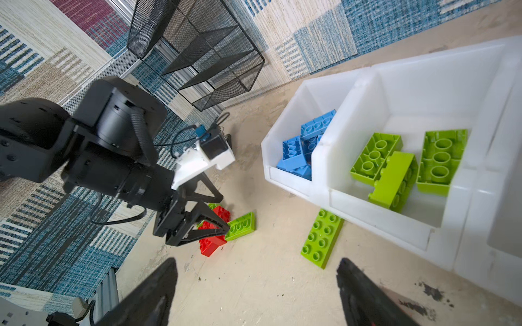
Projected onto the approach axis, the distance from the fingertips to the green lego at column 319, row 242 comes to 9.7 cm.
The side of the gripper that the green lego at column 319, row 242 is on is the right.
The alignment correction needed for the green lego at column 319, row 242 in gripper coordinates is 7.8 cm to the right and 9.9 cm down.
